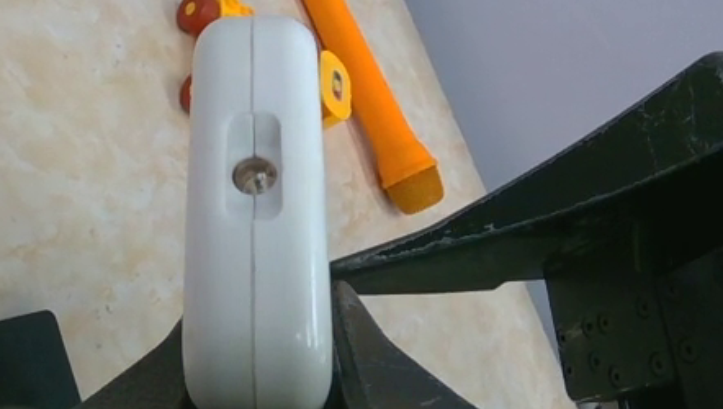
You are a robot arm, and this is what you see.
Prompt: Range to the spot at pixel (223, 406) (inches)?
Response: 3.2 in

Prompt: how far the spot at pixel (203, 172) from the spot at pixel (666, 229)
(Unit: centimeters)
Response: 14.2 cm

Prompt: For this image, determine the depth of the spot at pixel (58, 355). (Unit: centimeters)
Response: 28.1 cm

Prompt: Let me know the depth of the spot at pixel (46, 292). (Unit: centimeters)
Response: 30.2 cm

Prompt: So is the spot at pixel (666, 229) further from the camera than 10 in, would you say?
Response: no

